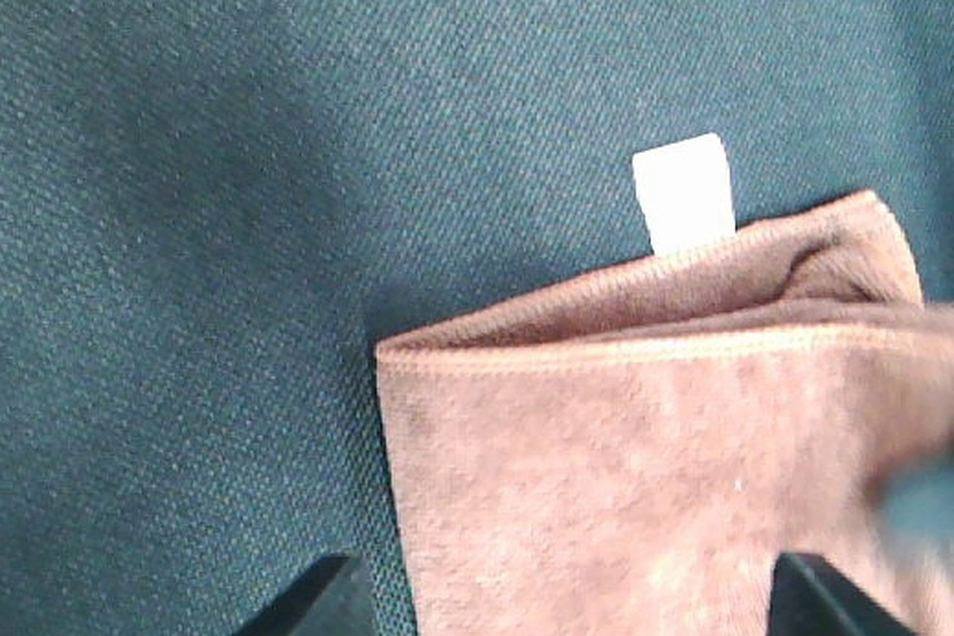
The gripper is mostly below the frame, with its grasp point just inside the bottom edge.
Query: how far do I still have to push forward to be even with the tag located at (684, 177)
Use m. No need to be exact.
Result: 0.14m
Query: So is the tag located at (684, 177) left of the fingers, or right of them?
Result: Right
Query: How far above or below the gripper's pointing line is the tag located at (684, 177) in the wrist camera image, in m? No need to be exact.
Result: 0.04m up
